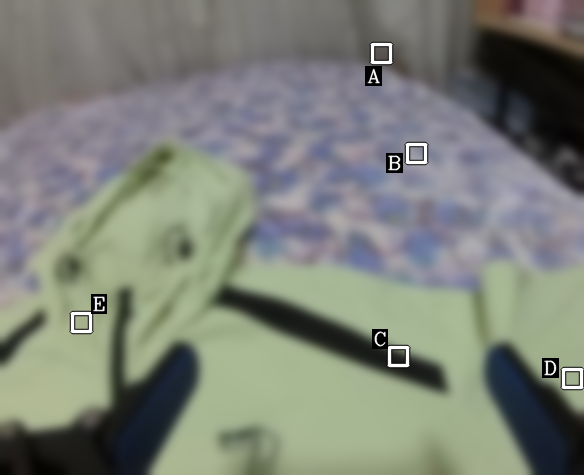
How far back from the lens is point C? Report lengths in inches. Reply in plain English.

The depth of point C is 9 inches.

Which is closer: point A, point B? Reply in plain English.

Of point A and point B, the shallower in depth is point B.

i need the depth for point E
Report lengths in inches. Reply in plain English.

Point E sits 10 inches from the camera.

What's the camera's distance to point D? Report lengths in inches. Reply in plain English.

Point D sits 8 inches from the camera.

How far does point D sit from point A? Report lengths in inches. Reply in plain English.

Between point A and point D, the distance is 44 inches.

